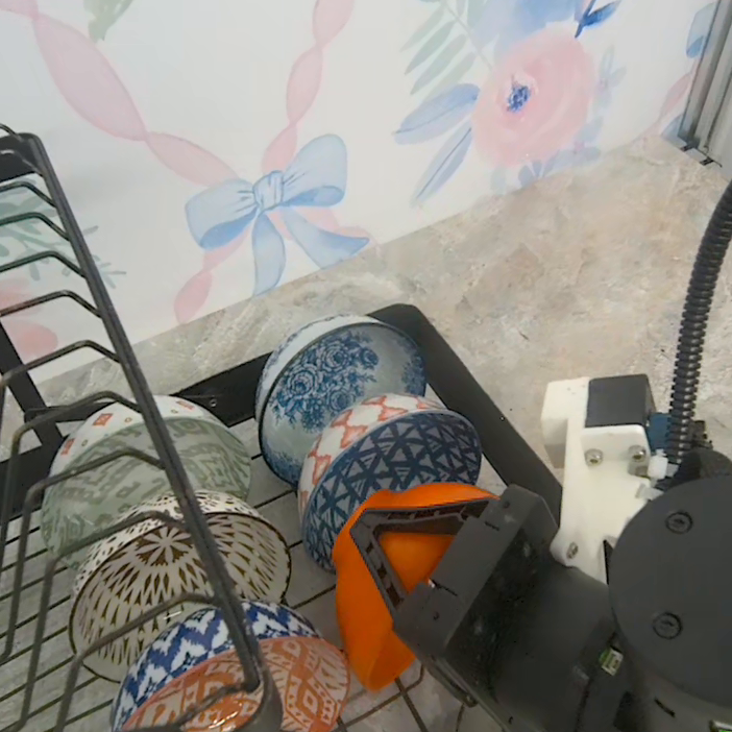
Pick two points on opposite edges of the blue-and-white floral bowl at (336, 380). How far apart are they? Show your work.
Physical size ≈ 10.8 cm
Edge pixels: (259, 431), (405, 334)
Size in pixels = √((405 − 259)² + (431 − 334)²) = 175 px
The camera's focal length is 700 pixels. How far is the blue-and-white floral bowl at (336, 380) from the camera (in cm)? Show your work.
Depth = focal length × physical size / size in pixels = 700 × 10.8 / 175 = 43.2 cm
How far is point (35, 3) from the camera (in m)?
0.413
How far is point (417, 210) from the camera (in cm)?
67.2
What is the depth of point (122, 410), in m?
0.378
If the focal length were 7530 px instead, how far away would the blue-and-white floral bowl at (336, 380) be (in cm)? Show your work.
Depth = focal length × physical size / size in pixels = 7530 × 10.8 / 175 = 464.7 cm
